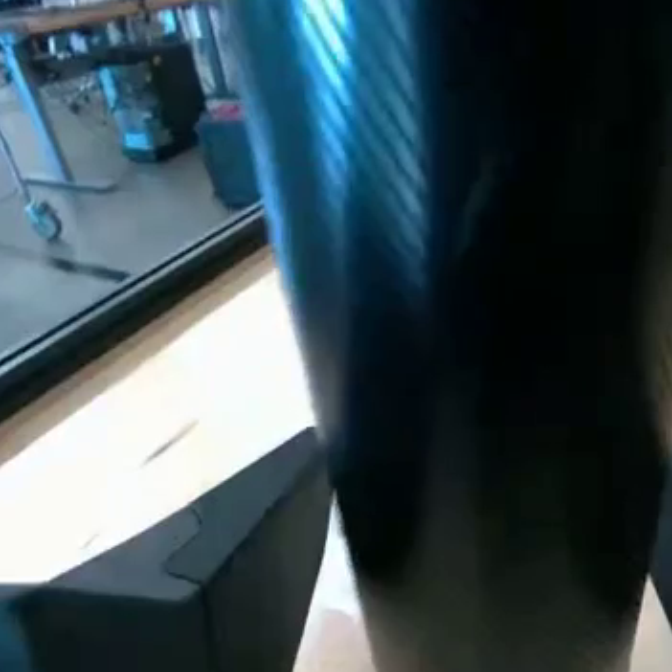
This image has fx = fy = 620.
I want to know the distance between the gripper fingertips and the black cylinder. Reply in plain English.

About 7.2 cm from the black cylinder.

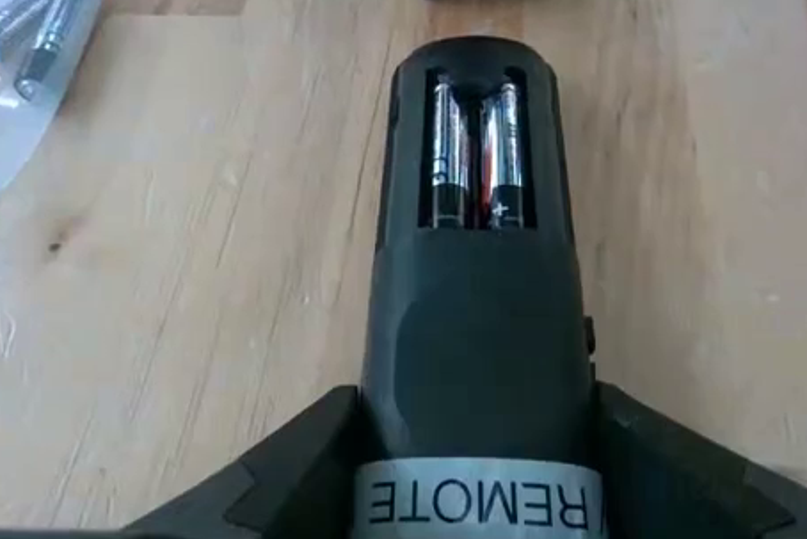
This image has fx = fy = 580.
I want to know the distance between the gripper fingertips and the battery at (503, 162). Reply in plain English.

About 5.3 cm from the battery at (503, 162).

